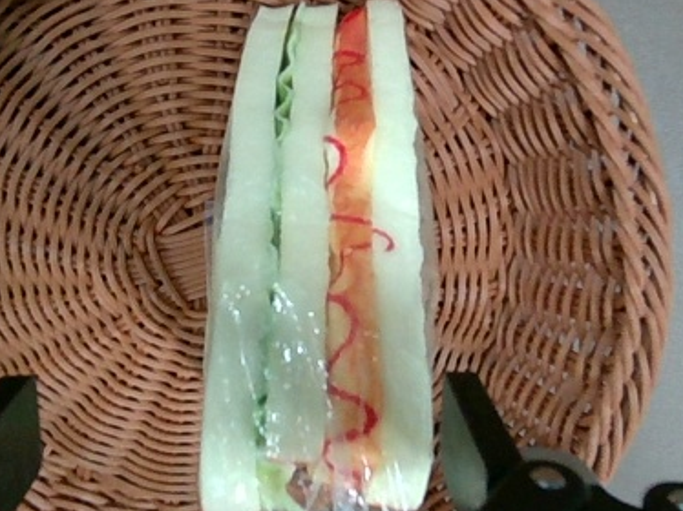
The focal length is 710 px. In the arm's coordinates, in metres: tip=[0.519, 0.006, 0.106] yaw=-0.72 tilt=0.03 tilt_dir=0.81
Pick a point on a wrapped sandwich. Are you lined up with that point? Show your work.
Wrapped sandwich: pixel (322, 283)
Going straight down, the gripper lands at: (281, 389)
Offset right in the image: about 0.009 m
Offset up in the image: about 0.024 m
Image right, in the arm's axes = (cos(yaw), sin(yaw)) = (cos(-0.72), sin(-0.72)) = (0.752, -0.659)
Image up, in the arm's axes = (-sin(yaw), cos(yaw)) = (0.659, 0.752)
Move = offset right * image right + offset up * image up = 0.009 * (0.752, -0.659) + 0.024 * (0.659, 0.752) = (0.023, 0.012) m
Target = tip + move = (0.519, 0.006) + (0.023, 0.012) = (0.542, 0.018) m
Distance to move = sqrt(0.023^2 + 0.012^2) = 0.026 m
Lined up (within 0.02 m)? 0.026 >= 0.02, so no
